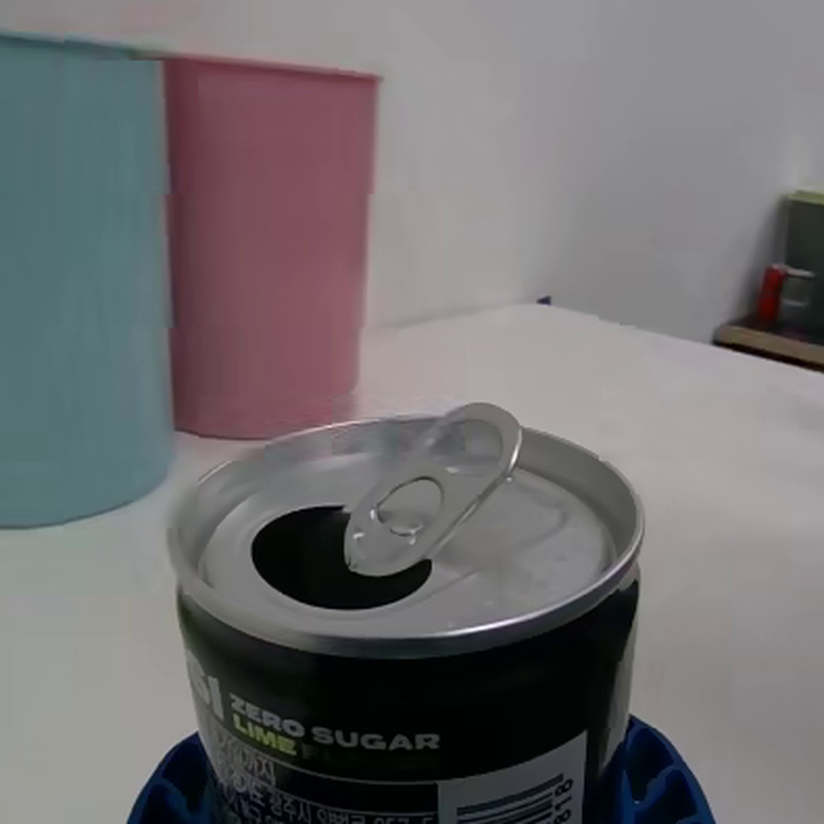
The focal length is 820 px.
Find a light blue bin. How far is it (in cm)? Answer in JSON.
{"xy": [46, 199], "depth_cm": 35.4}
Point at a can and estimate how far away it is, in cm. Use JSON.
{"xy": [774, 278], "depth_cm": 155.4}
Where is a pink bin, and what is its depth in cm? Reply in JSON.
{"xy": [270, 199], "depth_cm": 47.2}
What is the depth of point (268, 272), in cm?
48.9
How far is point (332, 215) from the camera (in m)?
0.498
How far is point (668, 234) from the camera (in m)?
1.203
